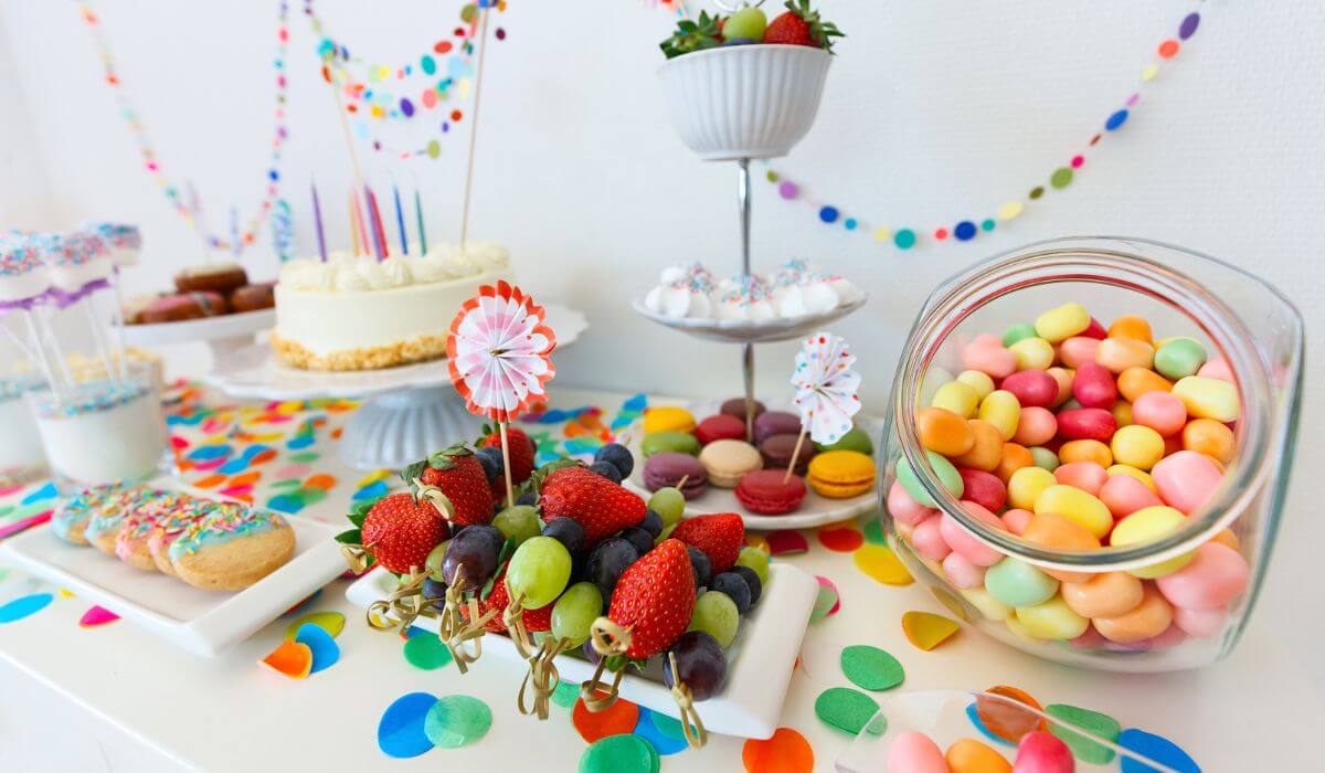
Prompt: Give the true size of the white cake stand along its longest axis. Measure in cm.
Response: 29.9

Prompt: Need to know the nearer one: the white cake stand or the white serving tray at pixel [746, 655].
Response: white serving tray

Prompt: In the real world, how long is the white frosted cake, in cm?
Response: 18.8

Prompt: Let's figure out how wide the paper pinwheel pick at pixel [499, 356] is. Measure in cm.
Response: 4.9

